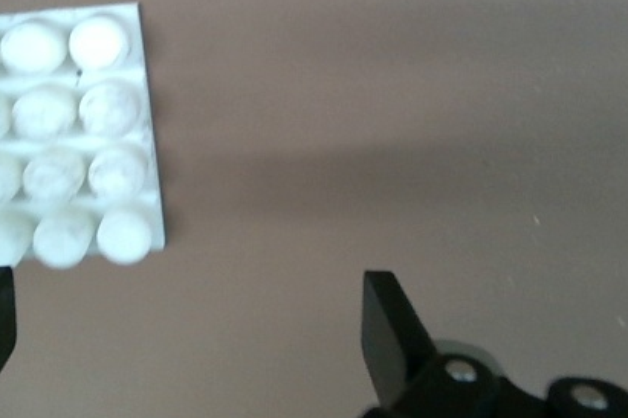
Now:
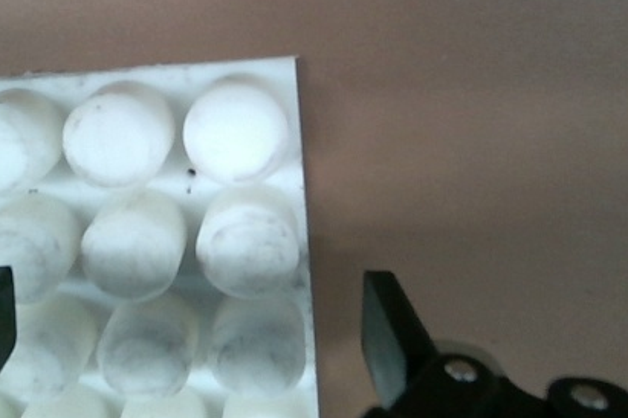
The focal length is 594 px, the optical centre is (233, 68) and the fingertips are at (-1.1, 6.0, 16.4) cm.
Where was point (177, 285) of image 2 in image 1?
[68, 134]
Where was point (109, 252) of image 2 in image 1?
[28, 115]
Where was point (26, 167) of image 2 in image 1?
out of view
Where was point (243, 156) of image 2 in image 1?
[102, 56]
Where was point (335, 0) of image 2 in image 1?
out of view
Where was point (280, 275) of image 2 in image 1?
[126, 123]
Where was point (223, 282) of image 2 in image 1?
[94, 129]
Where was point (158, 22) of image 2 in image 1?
out of view
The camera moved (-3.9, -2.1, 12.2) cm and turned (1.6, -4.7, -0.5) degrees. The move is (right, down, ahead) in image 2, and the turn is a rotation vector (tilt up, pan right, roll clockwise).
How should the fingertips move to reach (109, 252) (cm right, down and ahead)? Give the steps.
Match in image 1: (28, 115)
Lens distortion: small
Corrected for the turn = (28, 115) rotated by (-1.6, 4.7, 0.5) degrees = (80, 129)
Disparity in y = 129 - 252 = -123 px
Pixels from centre = 129 - 68 = 61 px
Depth = (focal length * move down - pixels from centre * move ahead) / disparity = (594 * (-2.1) - 61 * 12.2) / (-123) = (-1247.4 - 744.2) / (-123) = -1991.6 / (-123) = 16.2 cm
Right of the camera = (x - centre x) * depth / focal length = (109 - 233) * 16.2 / 594 = -3.4 cm
Down from the camera = (y - centre y) * depth / focal length = (252 - 68) * 16.2 / 594 = 5.0 cm
Offset = (right, down, depth) - fingertips = (-3.4, 5.0, 16.2) - (-1.1, 6.0, 16.4) = (-2.3, -1.0, -0.2) cm
Would the fingertips close on that exact spot? maybe
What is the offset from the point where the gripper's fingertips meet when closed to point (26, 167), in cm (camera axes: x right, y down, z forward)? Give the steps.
Match in image 1: out of view, so can't triangulate
Estimated depth: about 15.6 cm
Right of the camera = (x - centre x) * depth / focal length = (26 - 233) * 15.6 / 594 = -5.4 cm
Down from the camera = (y - centre y) * depth / focal length = (167 - 68) * 15.6 / 594 = 2.6 cm
Offset = (right, down, depth) - fingertips = (-5.4, 2.6, 15.6) - (-1.1, 6.0, 16.4) = (-4.3, -3.4, -0.8) cm
Would the fingertips close on that exact spot? no
